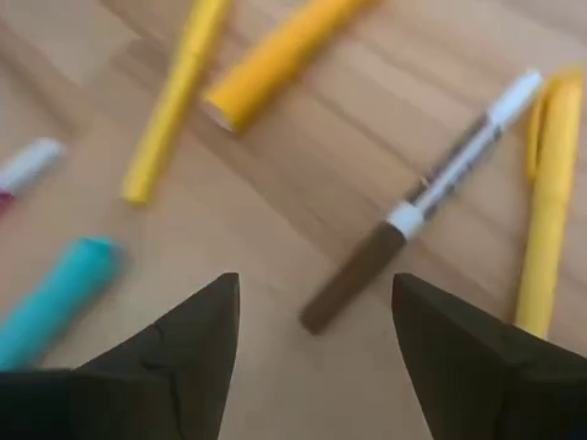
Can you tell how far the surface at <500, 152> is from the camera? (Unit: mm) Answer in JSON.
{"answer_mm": 159}

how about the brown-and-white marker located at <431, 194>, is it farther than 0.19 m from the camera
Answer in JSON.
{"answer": false}

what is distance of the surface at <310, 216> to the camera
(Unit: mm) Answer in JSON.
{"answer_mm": 157}

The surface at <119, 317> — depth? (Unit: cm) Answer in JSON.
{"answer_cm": 14.9}

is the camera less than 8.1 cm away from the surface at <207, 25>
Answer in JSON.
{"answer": false}

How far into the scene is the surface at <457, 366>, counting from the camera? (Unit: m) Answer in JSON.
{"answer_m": 0.076}

